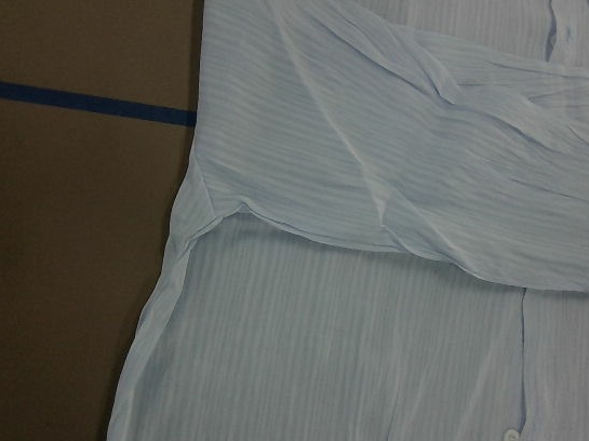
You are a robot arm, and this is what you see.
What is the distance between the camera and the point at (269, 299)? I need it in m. about 0.305m
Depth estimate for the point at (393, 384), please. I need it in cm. about 31.5cm
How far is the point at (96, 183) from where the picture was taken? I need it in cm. about 29.2cm
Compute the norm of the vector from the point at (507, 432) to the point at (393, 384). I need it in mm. about 87mm
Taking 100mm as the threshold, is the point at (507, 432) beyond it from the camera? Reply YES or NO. YES
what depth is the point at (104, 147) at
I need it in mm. about 296mm
